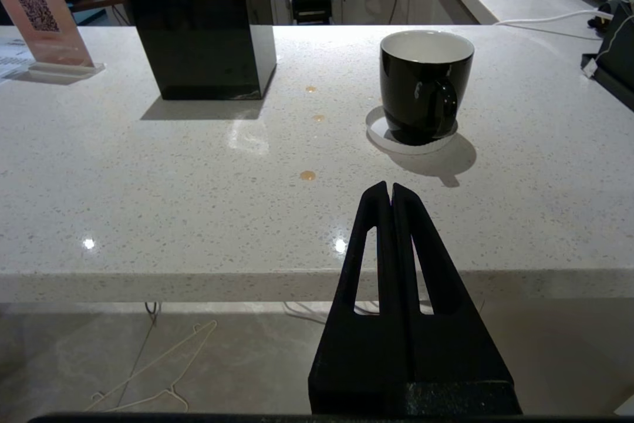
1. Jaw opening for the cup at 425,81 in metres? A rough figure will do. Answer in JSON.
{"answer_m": 0.08}
